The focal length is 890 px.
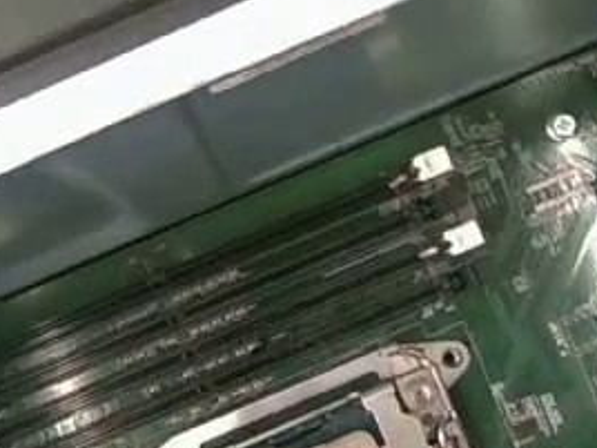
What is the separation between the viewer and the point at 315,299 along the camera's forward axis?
239 millimetres

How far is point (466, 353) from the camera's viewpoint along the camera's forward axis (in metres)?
0.240

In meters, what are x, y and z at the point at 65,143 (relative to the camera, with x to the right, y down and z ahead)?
(-0.025, -0.009, 0.096)

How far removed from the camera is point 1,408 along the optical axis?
0.773ft

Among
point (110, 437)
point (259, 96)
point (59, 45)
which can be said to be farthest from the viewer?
point (110, 437)

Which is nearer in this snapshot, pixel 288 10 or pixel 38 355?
pixel 288 10

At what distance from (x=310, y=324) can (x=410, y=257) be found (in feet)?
0.106

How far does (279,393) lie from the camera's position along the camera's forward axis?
0.782 ft

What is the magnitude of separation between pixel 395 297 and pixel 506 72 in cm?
6.6

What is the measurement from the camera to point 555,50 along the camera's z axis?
23.6 centimetres

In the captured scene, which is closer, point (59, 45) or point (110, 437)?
point (59, 45)

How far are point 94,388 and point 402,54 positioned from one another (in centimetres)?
12.6

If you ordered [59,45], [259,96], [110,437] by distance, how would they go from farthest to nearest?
[110,437] > [259,96] > [59,45]

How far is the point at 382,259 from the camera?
24.0 cm

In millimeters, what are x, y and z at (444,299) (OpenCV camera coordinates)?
(40, 21, 242)

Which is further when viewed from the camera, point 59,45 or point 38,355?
point 38,355

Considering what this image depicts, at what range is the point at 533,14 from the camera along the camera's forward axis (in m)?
0.183

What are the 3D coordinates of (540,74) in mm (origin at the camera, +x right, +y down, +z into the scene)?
(66, -40, 249)

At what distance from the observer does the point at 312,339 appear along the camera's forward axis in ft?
0.781

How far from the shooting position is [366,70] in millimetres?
171

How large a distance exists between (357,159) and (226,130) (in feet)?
0.267

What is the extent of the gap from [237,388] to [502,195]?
0.294 ft

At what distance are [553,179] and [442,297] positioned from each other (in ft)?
0.147
